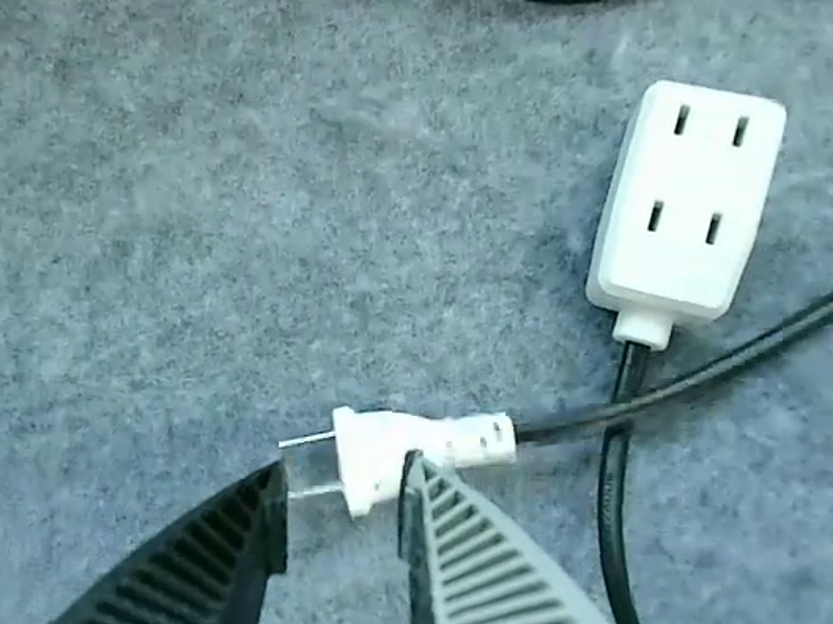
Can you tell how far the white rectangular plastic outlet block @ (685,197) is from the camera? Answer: ~153 millimetres
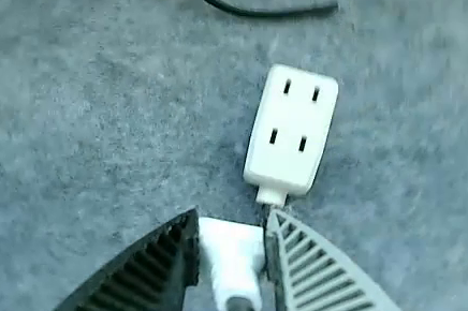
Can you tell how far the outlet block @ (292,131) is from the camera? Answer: ~196 millimetres
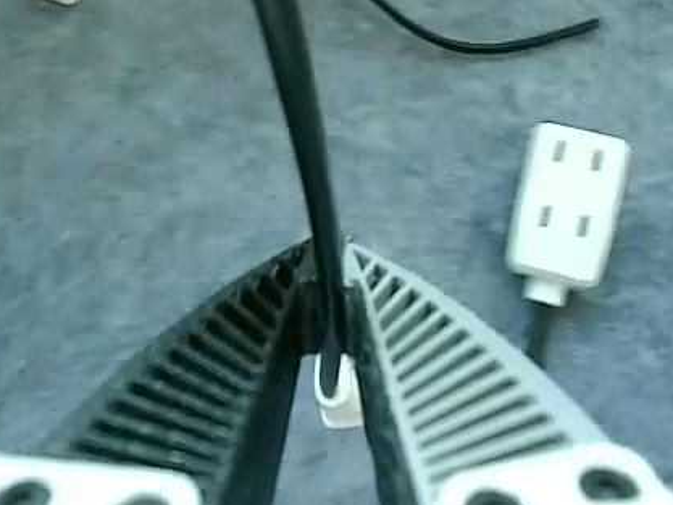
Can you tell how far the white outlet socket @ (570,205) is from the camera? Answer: ~227 millimetres
